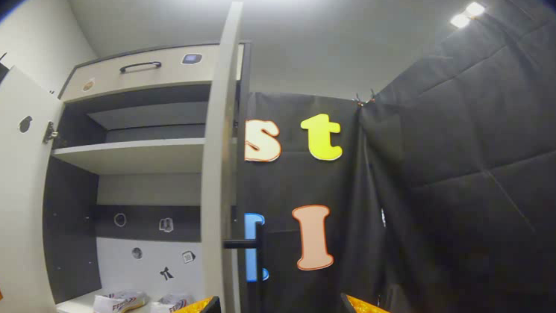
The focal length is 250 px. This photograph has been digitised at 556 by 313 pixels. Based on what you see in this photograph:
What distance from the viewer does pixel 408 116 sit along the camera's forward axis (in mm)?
870

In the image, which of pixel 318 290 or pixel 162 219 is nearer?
pixel 162 219

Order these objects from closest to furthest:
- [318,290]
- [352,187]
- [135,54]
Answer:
[135,54], [318,290], [352,187]

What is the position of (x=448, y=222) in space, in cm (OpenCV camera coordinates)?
(54.2, 20.7, 58.6)

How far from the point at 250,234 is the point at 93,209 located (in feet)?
2.03

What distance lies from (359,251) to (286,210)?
15.90 inches

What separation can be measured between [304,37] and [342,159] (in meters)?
0.91

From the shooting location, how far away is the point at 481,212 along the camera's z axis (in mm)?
464

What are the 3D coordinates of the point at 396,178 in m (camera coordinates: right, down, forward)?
(0.497, 0.085, 0.908)

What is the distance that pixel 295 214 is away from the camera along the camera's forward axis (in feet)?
3.24

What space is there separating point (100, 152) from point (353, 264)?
42.33 inches

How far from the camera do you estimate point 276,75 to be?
4.132 feet

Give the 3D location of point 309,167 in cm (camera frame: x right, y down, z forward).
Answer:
(14.3, 5.6, 108.4)

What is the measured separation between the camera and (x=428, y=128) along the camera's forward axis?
747 mm

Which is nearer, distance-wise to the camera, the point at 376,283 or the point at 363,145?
the point at 376,283

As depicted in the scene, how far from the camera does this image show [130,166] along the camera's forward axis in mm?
571

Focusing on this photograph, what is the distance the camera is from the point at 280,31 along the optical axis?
1321 millimetres

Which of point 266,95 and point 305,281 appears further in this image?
point 266,95

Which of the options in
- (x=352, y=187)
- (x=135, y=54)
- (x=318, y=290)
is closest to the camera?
(x=135, y=54)

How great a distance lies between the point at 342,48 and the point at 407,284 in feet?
4.93

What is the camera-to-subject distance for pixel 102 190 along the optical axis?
24.25 inches

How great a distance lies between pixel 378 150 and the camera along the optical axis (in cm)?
106.7

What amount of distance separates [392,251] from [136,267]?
1.02m
